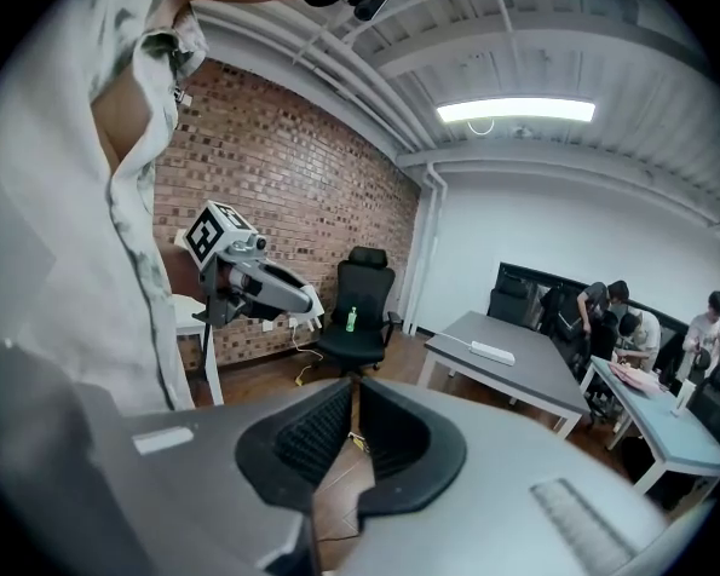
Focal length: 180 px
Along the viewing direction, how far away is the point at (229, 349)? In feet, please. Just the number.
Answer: 3.9
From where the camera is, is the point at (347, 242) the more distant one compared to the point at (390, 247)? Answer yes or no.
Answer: no
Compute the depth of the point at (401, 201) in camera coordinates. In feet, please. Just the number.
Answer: 7.6
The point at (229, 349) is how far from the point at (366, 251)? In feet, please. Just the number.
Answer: 4.5
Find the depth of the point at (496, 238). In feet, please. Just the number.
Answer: 6.3
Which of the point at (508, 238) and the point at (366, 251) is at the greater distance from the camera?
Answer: point at (508, 238)
